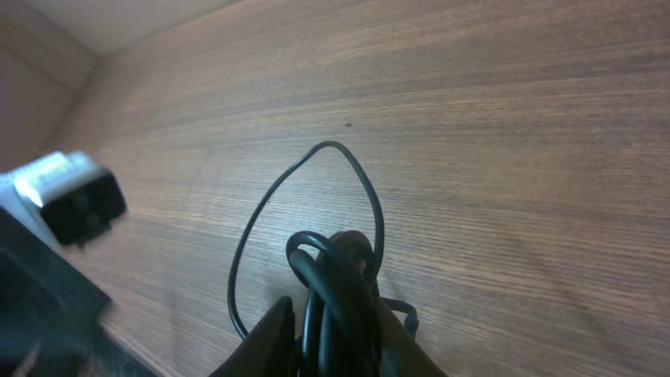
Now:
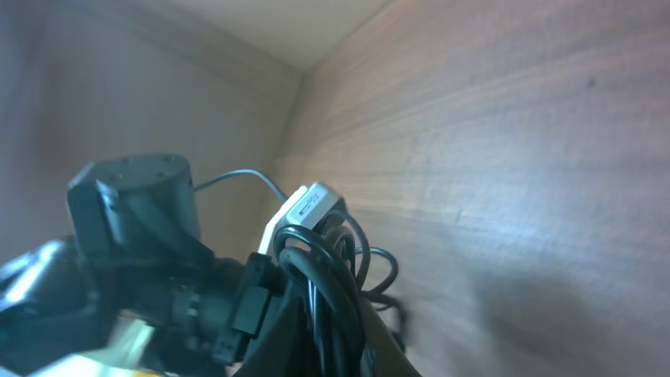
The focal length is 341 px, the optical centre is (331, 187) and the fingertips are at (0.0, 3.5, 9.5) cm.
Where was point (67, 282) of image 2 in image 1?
out of view
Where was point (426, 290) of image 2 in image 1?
[198, 305]
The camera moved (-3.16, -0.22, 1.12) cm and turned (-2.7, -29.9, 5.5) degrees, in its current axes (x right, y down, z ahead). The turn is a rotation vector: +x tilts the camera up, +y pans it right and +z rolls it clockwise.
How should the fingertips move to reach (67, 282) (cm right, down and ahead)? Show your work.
Match in image 1: out of view, so can't triangulate
Estimated depth ~ 21.4 cm
Right of the camera ~ -16.8 cm
Down from the camera ~ 6.0 cm
From the fingertips = (right, down, depth) - fingertips = (-16.8, 6.0, 21.4) - (0.0, 3.5, 9.5) = (-16.8, 2.5, 11.9) cm
Between the fingers? no
